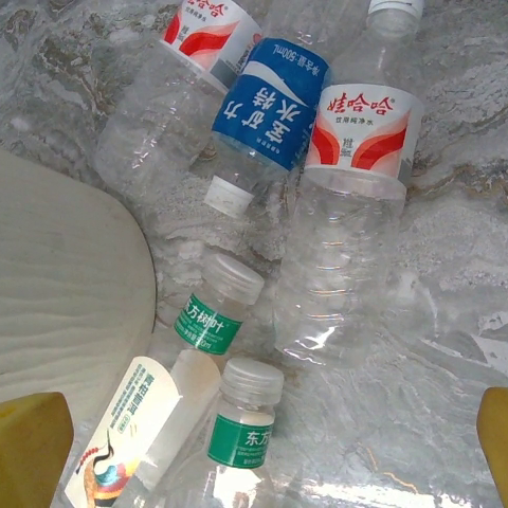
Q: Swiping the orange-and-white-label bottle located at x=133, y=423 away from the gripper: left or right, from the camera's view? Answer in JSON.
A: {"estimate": "left"}
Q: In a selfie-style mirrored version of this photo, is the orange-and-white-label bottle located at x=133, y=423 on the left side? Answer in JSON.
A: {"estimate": "no"}
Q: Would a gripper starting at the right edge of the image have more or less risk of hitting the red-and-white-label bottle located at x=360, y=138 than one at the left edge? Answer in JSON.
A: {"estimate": "more"}
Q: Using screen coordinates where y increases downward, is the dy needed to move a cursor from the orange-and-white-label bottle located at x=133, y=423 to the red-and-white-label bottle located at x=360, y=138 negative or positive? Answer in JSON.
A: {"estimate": "negative"}
